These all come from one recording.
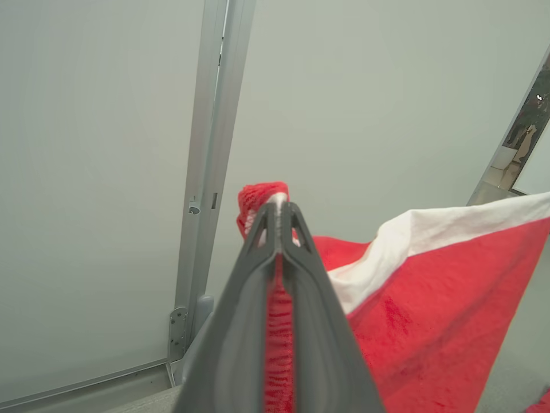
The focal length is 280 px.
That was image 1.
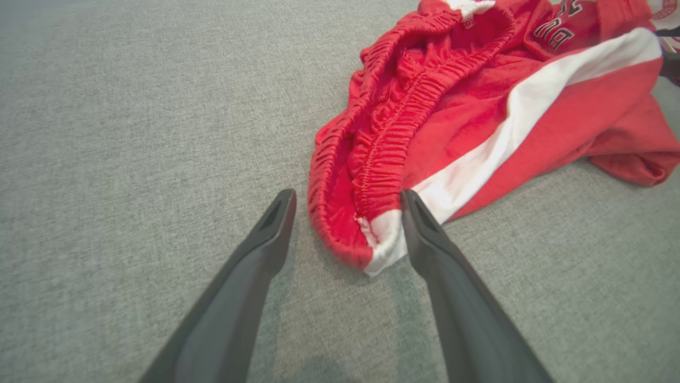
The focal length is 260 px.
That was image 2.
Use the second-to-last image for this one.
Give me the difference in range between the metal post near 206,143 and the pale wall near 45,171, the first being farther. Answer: It's 9.5 cm deeper.
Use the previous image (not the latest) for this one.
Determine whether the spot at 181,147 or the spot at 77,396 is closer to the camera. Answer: I'd say the spot at 181,147.
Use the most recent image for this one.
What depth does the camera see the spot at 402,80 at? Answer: Somewhere near 14.5 cm.
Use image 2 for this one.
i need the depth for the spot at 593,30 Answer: I'd estimate 15.3 cm.
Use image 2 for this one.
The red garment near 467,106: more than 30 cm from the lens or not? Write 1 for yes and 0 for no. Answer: 0
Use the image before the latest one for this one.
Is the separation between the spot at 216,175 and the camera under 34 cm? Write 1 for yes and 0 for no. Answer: 0
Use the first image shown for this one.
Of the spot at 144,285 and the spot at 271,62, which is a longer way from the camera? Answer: The spot at 144,285 is more distant.
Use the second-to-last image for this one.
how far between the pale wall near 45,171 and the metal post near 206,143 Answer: I'd say 22.6 cm.
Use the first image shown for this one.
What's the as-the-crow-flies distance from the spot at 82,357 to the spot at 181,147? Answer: roughly 46.3 cm
